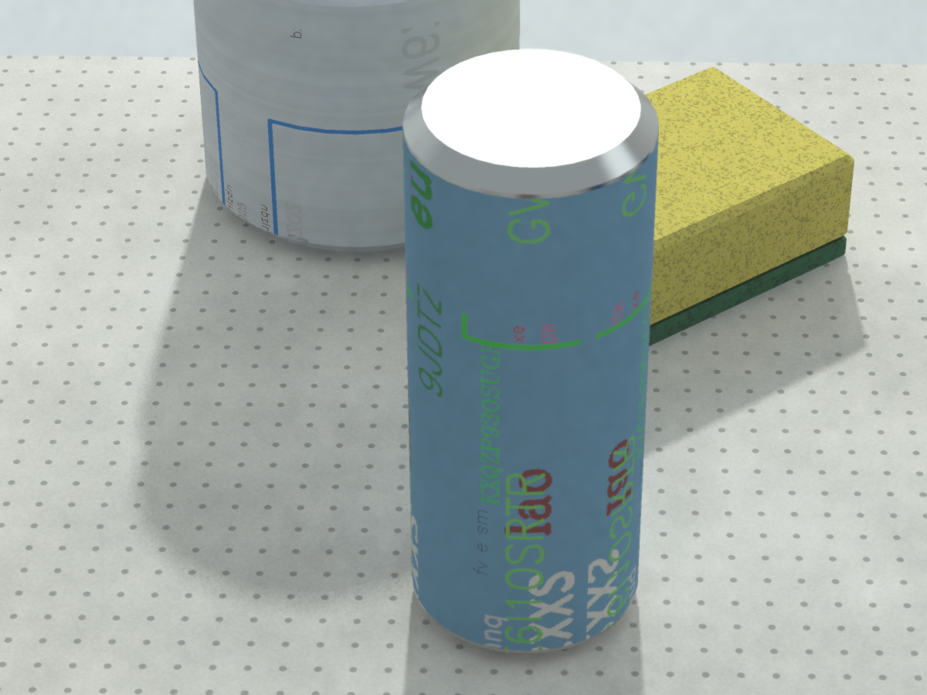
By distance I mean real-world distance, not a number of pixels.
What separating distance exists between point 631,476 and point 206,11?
0.652 feet

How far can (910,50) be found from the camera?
2.06 m

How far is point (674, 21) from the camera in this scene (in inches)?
82.55

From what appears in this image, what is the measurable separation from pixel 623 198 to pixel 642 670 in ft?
0.41

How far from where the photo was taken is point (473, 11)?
71.7 centimetres

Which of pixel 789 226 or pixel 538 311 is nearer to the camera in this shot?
pixel 538 311

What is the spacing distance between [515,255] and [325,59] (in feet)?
0.56

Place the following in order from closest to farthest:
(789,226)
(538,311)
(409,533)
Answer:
1. (538,311)
2. (409,533)
3. (789,226)

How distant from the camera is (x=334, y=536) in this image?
2.169 feet

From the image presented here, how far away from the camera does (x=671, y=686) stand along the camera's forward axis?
24.41 inches

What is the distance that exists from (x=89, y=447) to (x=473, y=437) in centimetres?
13.9

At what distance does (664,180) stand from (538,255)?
175 millimetres

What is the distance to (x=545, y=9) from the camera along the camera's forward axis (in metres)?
2.11

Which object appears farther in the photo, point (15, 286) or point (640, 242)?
point (15, 286)

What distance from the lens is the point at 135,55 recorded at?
206.0 centimetres

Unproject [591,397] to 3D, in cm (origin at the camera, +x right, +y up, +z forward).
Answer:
(2.7, -1.1, 58.2)

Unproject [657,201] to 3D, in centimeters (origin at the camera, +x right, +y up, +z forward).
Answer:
(5.1, 3.8, 71.6)

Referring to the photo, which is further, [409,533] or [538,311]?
[409,533]

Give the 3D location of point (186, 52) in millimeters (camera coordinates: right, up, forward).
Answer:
(-208, 222, 2063)

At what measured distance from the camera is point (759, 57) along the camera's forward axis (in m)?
2.05

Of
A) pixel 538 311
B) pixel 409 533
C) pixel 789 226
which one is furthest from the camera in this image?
pixel 789 226

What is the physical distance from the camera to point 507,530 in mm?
601

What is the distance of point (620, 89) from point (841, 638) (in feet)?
0.48
